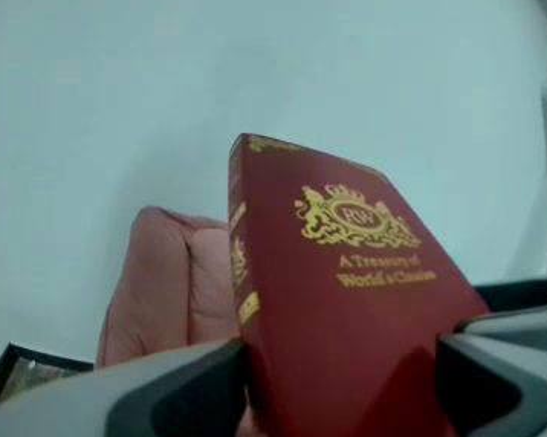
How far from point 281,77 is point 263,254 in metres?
0.78

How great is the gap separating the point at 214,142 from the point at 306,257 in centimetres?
72.4

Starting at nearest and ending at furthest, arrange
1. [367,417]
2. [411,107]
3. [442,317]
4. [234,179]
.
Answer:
[367,417]
[442,317]
[234,179]
[411,107]

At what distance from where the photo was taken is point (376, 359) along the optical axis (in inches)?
3.29

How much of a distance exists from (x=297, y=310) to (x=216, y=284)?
55.2cm

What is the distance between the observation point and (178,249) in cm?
59.8

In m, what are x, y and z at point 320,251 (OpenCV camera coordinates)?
(0.023, 0.017, 0.113)

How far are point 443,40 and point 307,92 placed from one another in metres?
0.74

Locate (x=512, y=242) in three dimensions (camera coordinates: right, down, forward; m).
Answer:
(2.000, 0.190, 1.277)

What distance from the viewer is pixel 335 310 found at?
9.5 cm

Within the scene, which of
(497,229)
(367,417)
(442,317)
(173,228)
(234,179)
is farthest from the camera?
(497,229)

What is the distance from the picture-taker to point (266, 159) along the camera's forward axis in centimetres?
14.9

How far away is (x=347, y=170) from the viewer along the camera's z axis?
0.16 metres

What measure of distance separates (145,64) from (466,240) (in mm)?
1822

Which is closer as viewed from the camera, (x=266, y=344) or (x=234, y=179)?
(x=266, y=344)

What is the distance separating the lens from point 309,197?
0.13 metres

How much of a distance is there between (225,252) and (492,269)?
2067mm

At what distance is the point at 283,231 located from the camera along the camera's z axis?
0.12 m

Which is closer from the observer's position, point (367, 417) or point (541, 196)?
point (367, 417)

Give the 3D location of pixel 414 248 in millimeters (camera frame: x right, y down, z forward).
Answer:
(87, 19, 125)

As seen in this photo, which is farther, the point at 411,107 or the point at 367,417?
the point at 411,107

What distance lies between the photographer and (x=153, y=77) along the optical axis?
0.65 metres

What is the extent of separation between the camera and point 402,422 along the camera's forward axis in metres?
0.06
